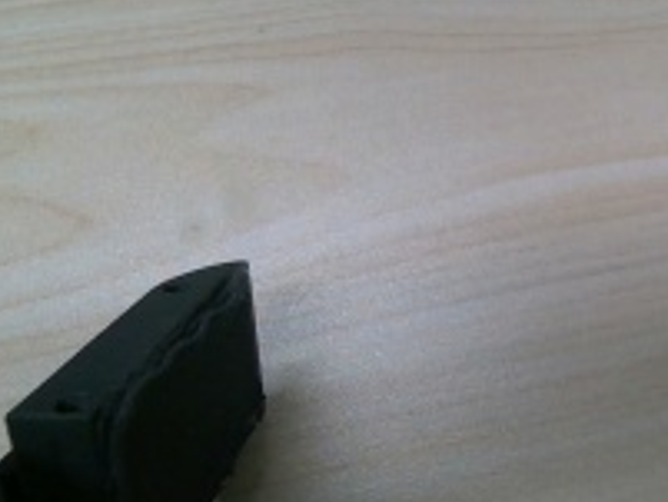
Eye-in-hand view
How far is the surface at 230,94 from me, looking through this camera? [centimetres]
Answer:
14.2 centimetres
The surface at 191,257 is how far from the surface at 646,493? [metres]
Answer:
0.081 metres
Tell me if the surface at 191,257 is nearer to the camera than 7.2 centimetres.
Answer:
no
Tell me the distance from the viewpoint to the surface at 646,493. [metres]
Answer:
0.094 metres
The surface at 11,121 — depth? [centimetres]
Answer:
14.7 centimetres
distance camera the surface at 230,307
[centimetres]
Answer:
8.6 centimetres
